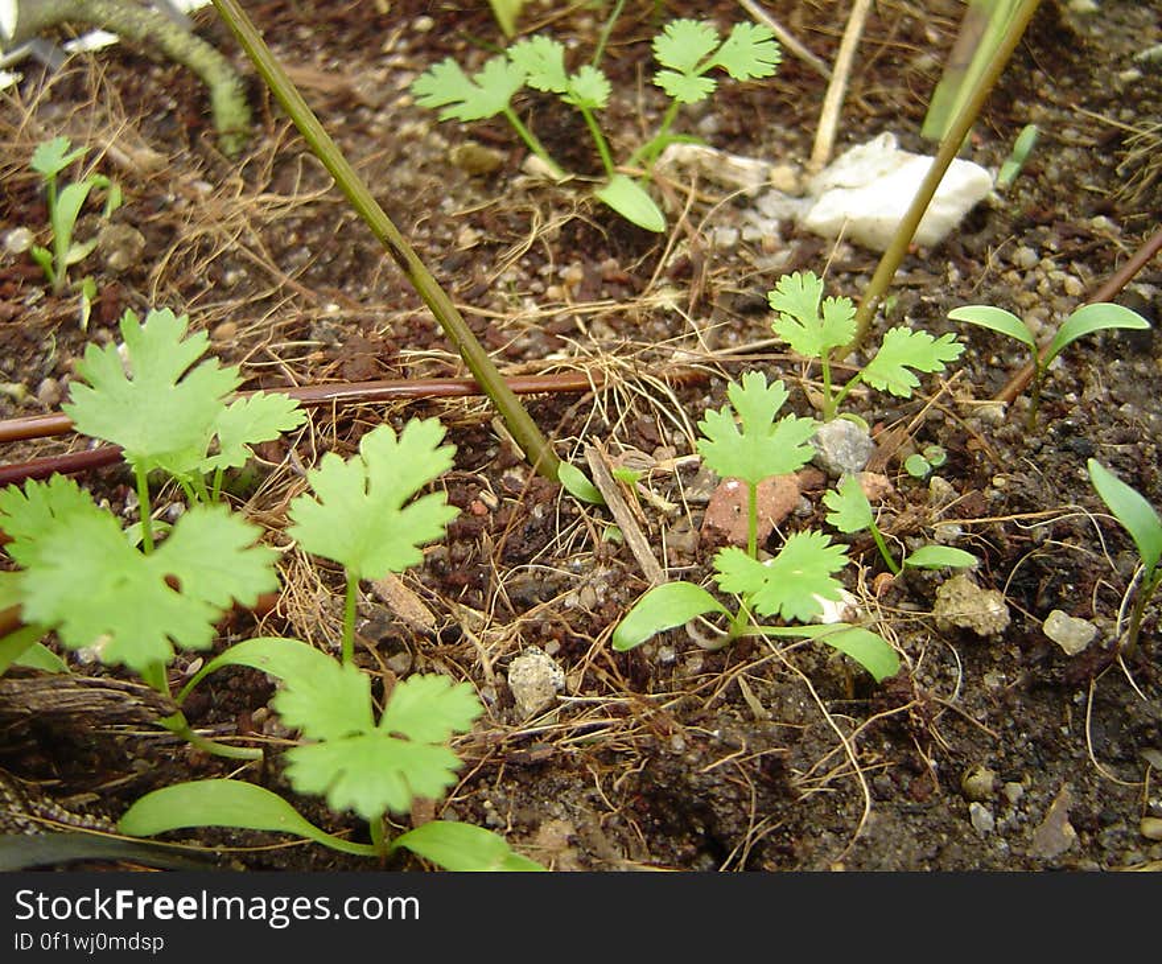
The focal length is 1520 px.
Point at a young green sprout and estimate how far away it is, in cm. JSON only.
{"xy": [593, 94], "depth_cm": 24.5}
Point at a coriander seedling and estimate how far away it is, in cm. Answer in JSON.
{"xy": [345, 761], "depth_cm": 16.5}
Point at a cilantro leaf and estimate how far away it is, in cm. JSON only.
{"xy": [376, 750], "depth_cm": 16.6}
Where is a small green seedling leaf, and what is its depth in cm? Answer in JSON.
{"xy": [226, 814], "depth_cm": 18.1}
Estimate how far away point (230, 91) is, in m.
0.269
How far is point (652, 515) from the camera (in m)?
0.219
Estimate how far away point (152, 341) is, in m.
0.186
